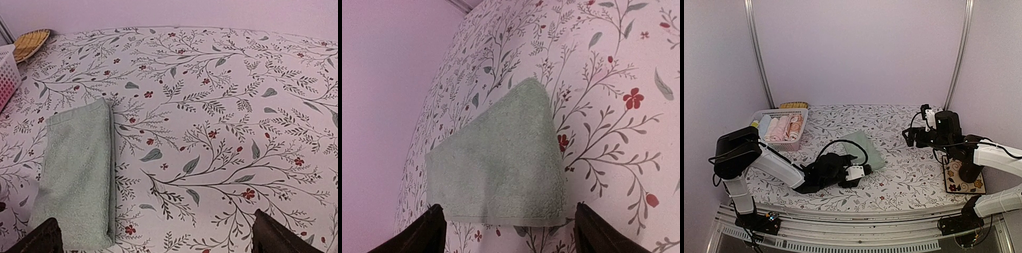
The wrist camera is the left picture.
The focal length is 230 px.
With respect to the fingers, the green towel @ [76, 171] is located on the left.
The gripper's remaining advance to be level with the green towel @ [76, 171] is 19.3 centimetres.
